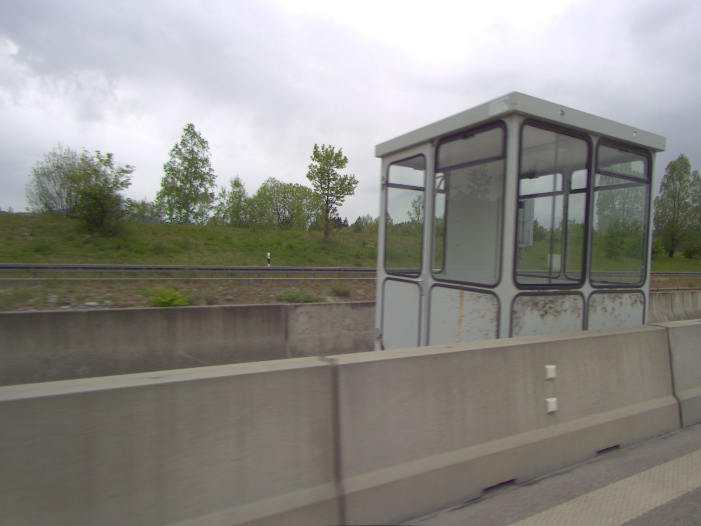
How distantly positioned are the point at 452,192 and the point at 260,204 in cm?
3070

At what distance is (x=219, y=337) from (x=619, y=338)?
4.63 m

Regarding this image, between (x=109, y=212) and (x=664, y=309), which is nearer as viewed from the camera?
(x=664, y=309)

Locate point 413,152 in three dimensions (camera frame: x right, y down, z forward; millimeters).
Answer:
(718, -1199, 4863)

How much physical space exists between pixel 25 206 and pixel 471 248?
104 feet

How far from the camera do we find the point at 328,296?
733 centimetres

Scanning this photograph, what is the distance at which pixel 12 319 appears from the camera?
16.0ft

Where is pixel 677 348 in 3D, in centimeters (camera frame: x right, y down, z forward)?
(321, 81, 402)

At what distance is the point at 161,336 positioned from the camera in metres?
5.50

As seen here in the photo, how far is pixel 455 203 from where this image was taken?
6035 mm

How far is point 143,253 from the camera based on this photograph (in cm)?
2338

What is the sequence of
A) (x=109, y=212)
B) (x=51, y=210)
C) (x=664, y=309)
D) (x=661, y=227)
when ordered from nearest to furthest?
1. (x=664, y=309)
2. (x=109, y=212)
3. (x=51, y=210)
4. (x=661, y=227)

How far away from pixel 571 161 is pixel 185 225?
27.7 meters

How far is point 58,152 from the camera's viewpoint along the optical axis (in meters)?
27.7

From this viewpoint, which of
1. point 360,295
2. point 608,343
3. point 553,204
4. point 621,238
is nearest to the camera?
point 608,343

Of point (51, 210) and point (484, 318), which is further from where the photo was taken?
point (51, 210)

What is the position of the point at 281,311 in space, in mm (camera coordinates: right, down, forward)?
(-964, 659, 6204)

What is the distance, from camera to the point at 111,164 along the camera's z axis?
79.6 feet

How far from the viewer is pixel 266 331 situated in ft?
19.9

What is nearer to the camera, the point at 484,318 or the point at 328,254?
the point at 484,318

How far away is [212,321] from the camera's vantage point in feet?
19.0

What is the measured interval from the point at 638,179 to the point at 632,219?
64.5m

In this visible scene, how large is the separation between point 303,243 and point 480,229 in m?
24.7
